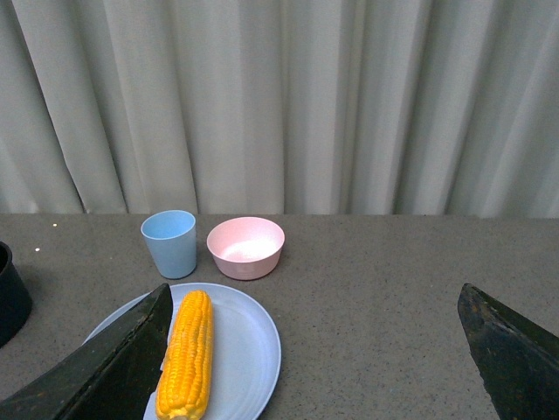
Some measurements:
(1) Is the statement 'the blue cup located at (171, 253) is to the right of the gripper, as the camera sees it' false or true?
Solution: false
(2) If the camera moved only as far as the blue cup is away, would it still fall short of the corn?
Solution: no
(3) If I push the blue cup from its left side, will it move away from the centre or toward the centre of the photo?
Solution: toward the centre
